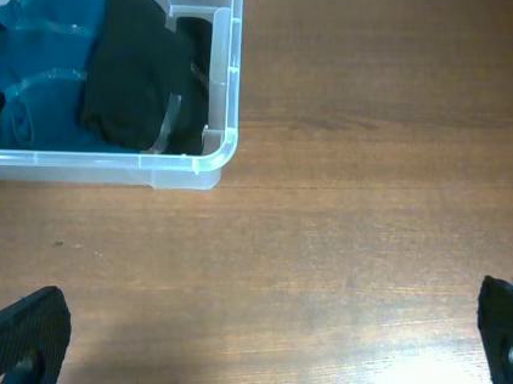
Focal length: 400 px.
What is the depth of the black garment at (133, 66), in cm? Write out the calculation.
Physical size ~ 10.1 cm
Edges: (93, 55), (195, 84)
Size in the image = sqrt((195 - 93)**2 + (84 - 55)**2) = 106 px
Distance = focal length * physical size / size in the image = 400 * 10.1 / 106 = 38.1 cm
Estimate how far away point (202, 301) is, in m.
0.400
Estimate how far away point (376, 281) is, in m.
0.415
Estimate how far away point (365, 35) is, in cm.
51.6
